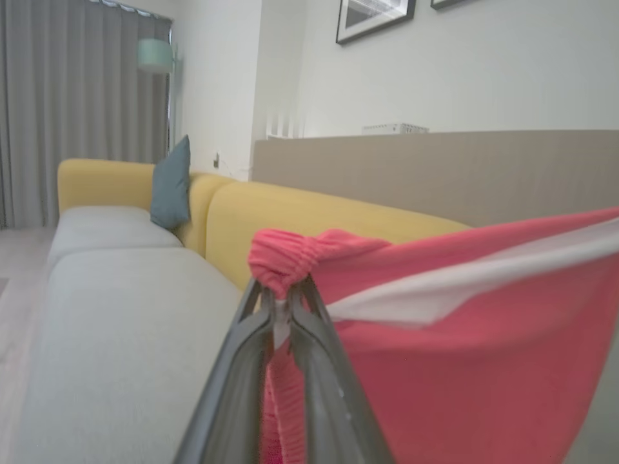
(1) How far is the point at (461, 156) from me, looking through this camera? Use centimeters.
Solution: 83.8 centimeters or so.
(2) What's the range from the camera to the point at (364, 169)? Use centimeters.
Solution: Around 109.8 centimeters.
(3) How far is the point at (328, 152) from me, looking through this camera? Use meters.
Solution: The point at (328, 152) sits about 1.245 meters away.
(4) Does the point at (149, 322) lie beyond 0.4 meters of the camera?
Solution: Yes.
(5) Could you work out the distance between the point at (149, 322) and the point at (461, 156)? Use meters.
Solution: Roughly 0.865 meters in a straight line.
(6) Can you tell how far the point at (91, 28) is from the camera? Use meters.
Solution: I'd say 2.677 meters.
